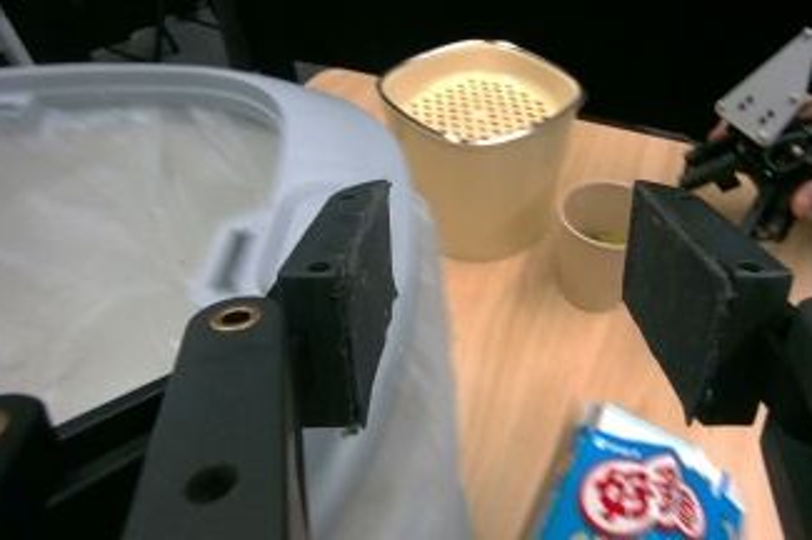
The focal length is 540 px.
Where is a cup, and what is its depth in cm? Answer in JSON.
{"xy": [593, 206], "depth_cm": 42.6}
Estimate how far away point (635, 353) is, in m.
0.400
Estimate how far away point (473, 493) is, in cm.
32.7
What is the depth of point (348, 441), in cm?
8.5
